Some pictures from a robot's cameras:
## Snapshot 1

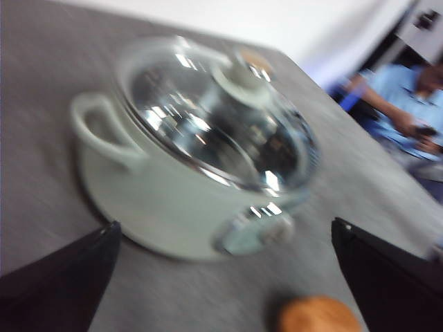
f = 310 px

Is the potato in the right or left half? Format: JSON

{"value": "right"}

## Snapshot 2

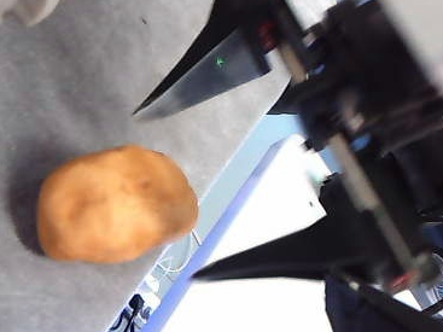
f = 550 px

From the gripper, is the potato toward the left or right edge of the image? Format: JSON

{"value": "left"}

